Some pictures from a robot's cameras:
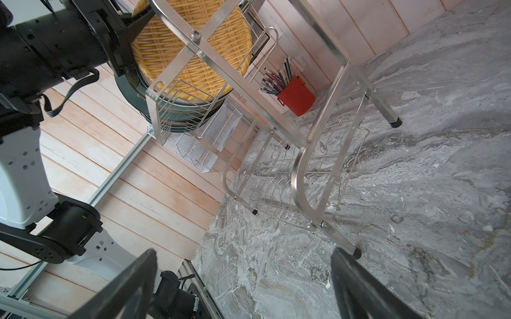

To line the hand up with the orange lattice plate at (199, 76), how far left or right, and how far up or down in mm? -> 66 millimeters left and 67 millimeters up, then it's aligned.
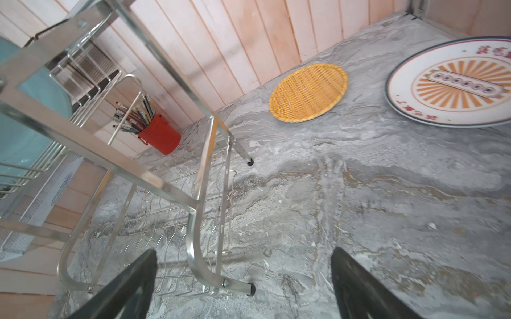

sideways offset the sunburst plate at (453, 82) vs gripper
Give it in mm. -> My estimate is 343 millimeters right.
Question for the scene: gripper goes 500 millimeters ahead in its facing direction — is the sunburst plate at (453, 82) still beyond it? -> no
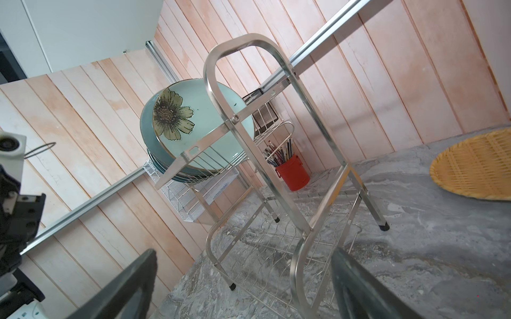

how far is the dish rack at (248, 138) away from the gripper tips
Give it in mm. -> About 144 millimeters straight-line.
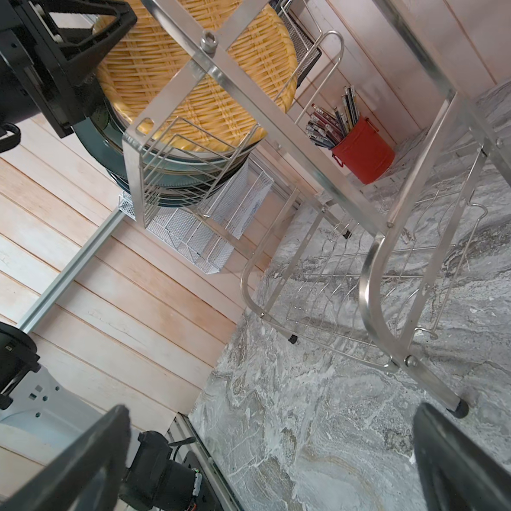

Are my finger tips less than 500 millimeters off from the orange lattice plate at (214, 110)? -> yes
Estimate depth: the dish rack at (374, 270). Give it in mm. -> Depth: 223 millimeters.
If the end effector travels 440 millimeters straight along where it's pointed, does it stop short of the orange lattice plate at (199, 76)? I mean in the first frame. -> no
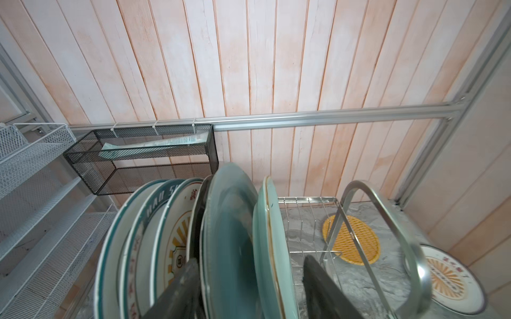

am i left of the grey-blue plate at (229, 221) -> no
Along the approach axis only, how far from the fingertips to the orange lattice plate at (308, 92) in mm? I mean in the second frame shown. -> Estimated 394 millimeters.
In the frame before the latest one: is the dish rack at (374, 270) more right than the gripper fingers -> yes
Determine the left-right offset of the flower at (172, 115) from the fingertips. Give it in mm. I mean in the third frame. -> 130 millimeters left to line up with the flower at (172, 115).
